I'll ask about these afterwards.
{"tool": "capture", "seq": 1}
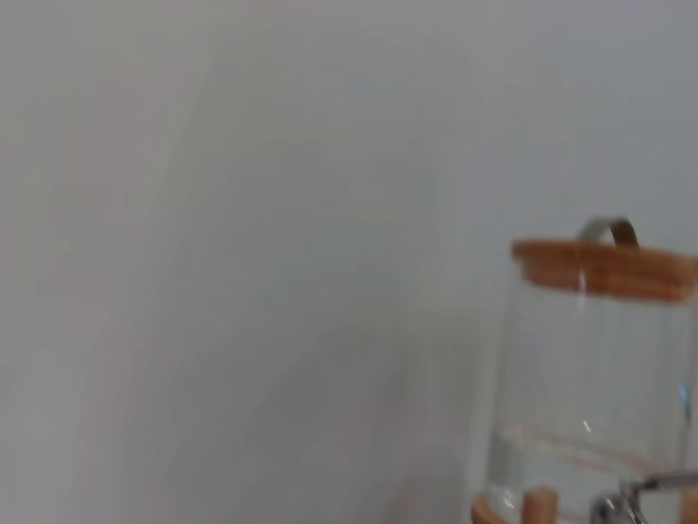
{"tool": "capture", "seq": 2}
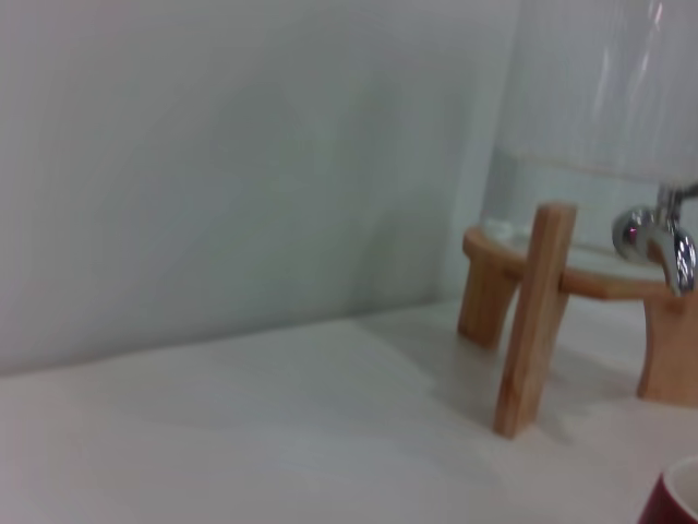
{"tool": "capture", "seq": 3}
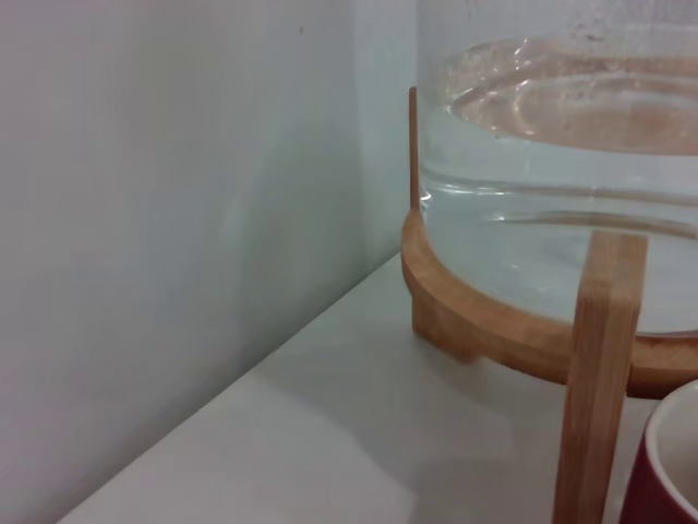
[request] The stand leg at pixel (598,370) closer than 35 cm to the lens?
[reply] Yes.
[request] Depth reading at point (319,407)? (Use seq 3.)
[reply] 32.5 cm.
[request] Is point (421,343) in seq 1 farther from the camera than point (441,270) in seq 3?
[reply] Yes.
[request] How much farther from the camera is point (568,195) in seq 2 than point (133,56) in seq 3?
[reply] 15.7 cm.
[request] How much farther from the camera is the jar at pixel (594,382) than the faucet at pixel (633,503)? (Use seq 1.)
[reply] 7.5 cm.
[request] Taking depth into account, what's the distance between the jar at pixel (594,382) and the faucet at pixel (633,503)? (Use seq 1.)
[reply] 10.1 cm.
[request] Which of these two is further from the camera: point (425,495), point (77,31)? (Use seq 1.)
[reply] Point (425,495).
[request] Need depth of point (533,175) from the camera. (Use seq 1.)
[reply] 69.2 cm.
